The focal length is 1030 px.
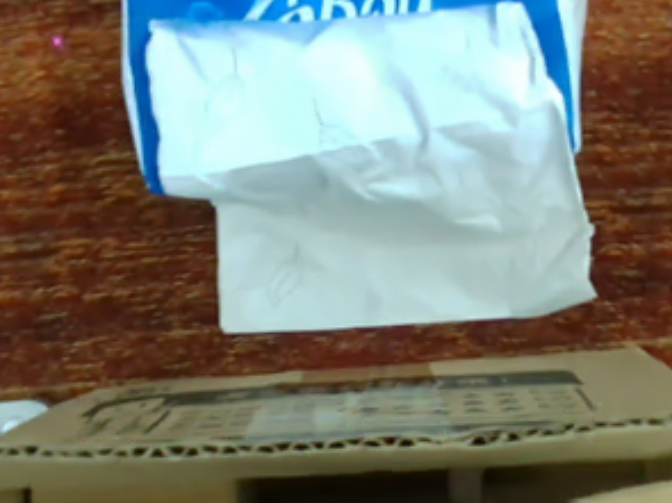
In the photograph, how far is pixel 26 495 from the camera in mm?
326

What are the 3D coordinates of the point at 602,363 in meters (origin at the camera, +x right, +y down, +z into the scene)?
(0.091, 0.038, 0.346)

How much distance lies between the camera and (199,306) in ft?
1.267

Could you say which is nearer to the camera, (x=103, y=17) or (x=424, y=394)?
(x=424, y=394)

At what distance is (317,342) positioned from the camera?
1.259 feet

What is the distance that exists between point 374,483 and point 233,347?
2.88 inches

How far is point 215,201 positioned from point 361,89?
6.5cm

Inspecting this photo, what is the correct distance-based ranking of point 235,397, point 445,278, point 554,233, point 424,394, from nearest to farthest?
point 424,394 < point 235,397 < point 554,233 < point 445,278

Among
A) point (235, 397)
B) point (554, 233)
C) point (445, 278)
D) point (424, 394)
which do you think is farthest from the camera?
point (445, 278)

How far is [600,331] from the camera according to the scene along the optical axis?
377 mm

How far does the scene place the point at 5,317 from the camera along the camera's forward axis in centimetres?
39.0

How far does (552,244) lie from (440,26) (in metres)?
0.087

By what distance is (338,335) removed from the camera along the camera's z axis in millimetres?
383

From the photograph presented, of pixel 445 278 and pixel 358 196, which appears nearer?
pixel 358 196

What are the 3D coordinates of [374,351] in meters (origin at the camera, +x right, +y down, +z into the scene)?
(0.014, 0.037, 0.382)

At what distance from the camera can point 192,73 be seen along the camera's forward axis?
336mm

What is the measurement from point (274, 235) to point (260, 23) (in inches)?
3.19

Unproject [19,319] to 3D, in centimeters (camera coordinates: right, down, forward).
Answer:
(-11.6, 2.6, 39.0)

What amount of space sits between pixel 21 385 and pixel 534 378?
0.192m

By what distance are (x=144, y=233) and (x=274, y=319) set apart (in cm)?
5.7

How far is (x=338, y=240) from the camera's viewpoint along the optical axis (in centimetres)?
37.8

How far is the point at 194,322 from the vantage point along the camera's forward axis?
0.387 m

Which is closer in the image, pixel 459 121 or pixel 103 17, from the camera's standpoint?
pixel 459 121
